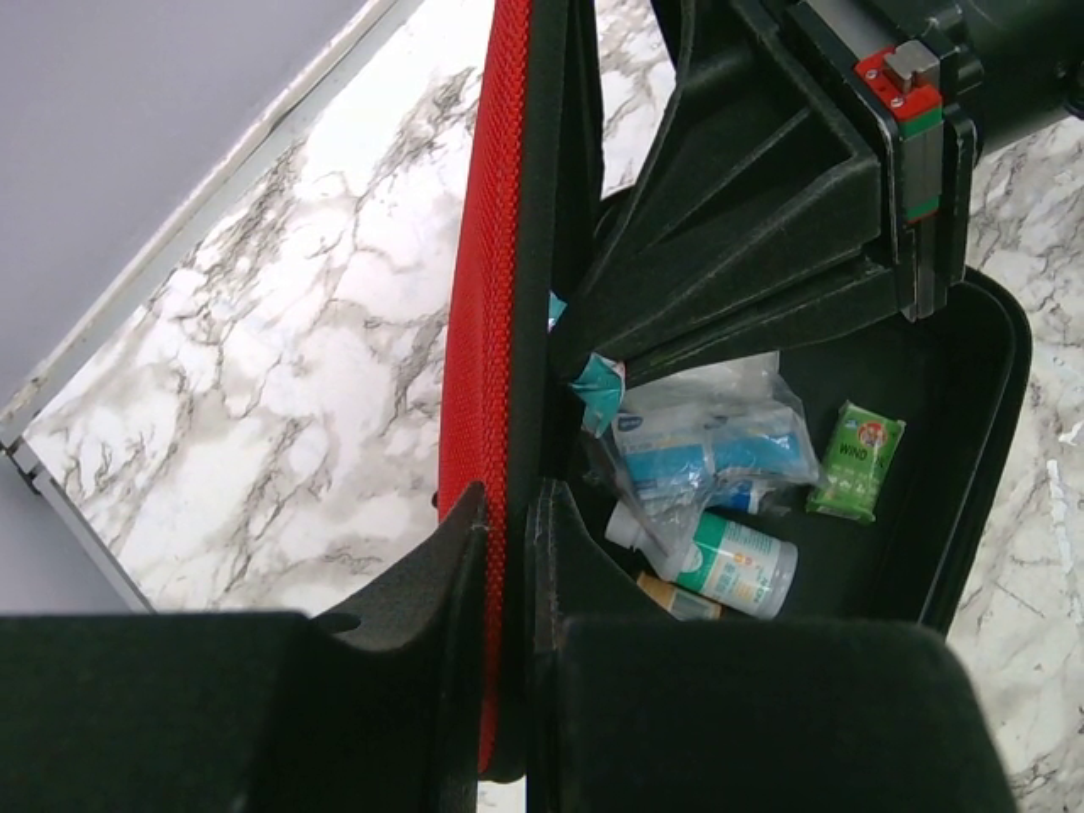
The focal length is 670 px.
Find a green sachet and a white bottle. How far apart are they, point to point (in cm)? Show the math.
Green sachet: pixel (864, 444), depth ≈ 36.5 cm
White bottle: pixel (742, 568), depth ≈ 34.7 cm
Difference in the image plane ≈ 9.7 cm
Depth difference = 36.5 - 34.7 = 1.8 cm
Total distance = √(difference in the image plane² + depth difference²) = √(9.7² + 1.8²) = 9.9 cm
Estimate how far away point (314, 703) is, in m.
0.032
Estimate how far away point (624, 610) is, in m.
0.080
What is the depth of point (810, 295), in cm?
15.5
